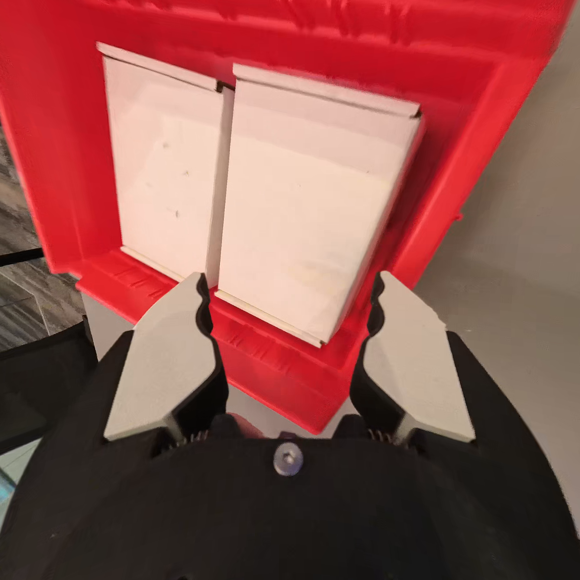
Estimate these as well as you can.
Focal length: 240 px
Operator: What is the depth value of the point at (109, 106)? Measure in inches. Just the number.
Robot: 7.3
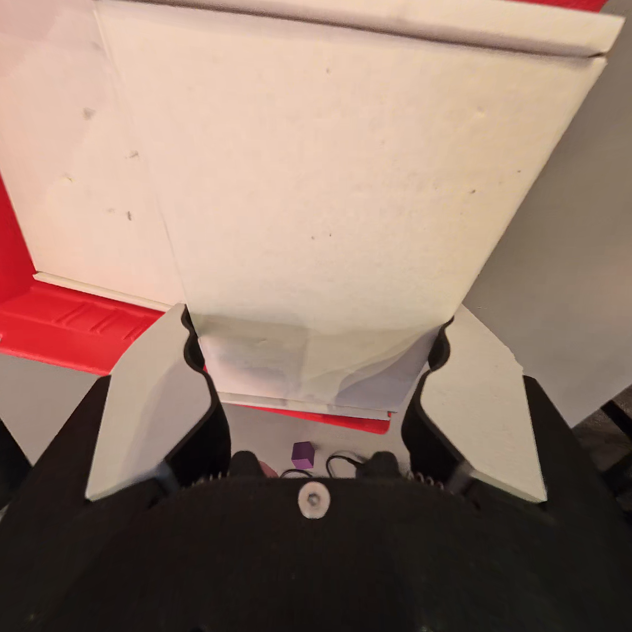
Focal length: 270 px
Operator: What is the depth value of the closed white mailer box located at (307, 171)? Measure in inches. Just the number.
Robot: 2.8
